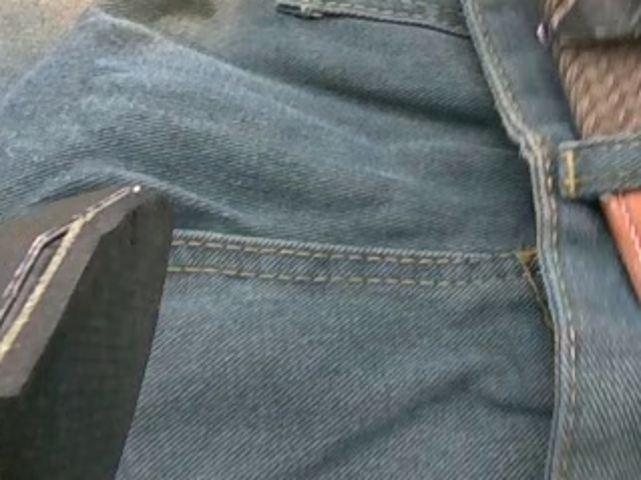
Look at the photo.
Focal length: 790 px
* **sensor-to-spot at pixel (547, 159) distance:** 20.2 cm
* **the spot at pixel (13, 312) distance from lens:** 7.0 cm
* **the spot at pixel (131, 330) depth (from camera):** 8.9 cm
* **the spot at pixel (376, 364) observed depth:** 20.6 cm
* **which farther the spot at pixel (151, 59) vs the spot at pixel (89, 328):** The spot at pixel (151, 59)
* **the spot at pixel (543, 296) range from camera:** 20.6 cm
